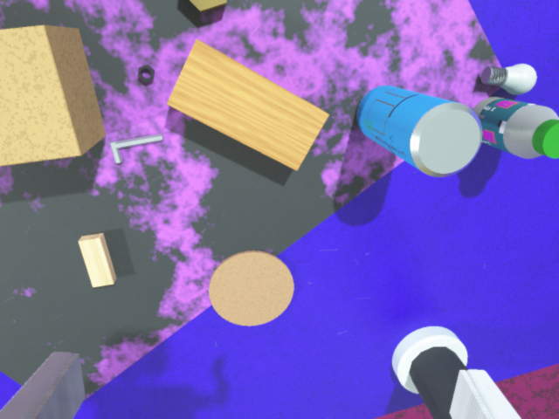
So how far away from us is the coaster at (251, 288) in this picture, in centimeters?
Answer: 46.8 centimeters
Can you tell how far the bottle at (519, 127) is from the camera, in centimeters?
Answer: 36.6 centimeters
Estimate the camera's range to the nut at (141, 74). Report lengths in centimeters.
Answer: 37.4 centimeters
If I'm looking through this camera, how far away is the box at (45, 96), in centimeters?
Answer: 30.4 centimeters
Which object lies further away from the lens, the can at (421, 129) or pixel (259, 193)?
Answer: Pixel (259, 193)
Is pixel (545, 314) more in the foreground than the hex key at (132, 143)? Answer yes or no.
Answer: No
